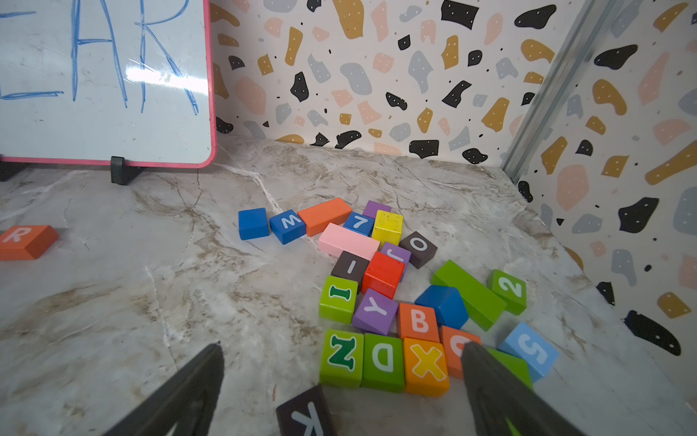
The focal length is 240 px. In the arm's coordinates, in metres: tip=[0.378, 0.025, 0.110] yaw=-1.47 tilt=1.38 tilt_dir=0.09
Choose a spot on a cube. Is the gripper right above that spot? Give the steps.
Cube: at (383, 351)
Where the gripper would land: (334, 425)
Offset right in the image ≈ 0.034 m
Offset up in the image ≈ 0.041 m
Image right, in the arm's axes = (cos(yaw), sin(yaw)) = (cos(-1.47), sin(-1.47)) = (0.101, -0.995)
Image up, in the arm's axes = (-sin(yaw), cos(yaw)) = (0.995, 0.101)
Move = offset right · image right + offset up · image up = 0.034 · (0.101, -0.995) + 0.041 · (0.995, 0.101) = (0.044, -0.030) m
New position = tip + move = (0.378, 0.025) + (0.044, -0.030) = (0.422, -0.005) m
Length of the move = √(0.044² + (-0.030)²) = 0.053 m
Lined up (within 0.02 m)? 0.053 ≥ 0.02, so no
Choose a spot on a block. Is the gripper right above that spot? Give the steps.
Block: at (485, 306)
Where the gripper would land: (334, 425)
Offset right in the image ≈ 0.128 m
Offset up in the image ≈ 0.082 m
Image right, in the arm's axes = (cos(yaw), sin(yaw)) = (cos(-1.47), sin(-1.47)) = (0.101, -0.995)
Image up, in the arm's axes = (-sin(yaw), cos(yaw)) = (0.995, 0.101)
Move = offset right · image right + offset up · image up = 0.128 · (0.101, -0.995) + 0.082 · (0.995, 0.101) = (0.095, -0.119) m
New position = tip + move = (0.378, 0.025) + (0.095, -0.119) = (0.473, -0.094) m
Length of the move = √(0.095² + (-0.119)²) = 0.152 m
Lined up (within 0.02 m)? 0.152 ≥ 0.02, so no
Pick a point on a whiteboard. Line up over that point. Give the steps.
Whiteboard: at (107, 71)
Where the gripper would land: (334, 425)
Offset right in the image ≈ -0.289 m
Offset up in the image ≈ 0.283 m
Image right, in the arm's axes = (cos(yaw), sin(yaw)) = (cos(-1.47), sin(-1.47)) = (0.101, -0.995)
Image up, in the arm's axes = (-sin(yaw), cos(yaw)) = (0.995, 0.101)
Move = offset right · image right + offset up · image up = -0.289 · (0.101, -0.995) + 0.283 · (0.995, 0.101) = (0.252, 0.316) m
New position = tip + move = (0.378, 0.025) + (0.252, 0.316) = (0.630, 0.341) m
Length of the move = √(0.252² + 0.316²) = 0.404 m
Lined up before the move (within 0.02 m)? 0.404 ≥ 0.02, so no
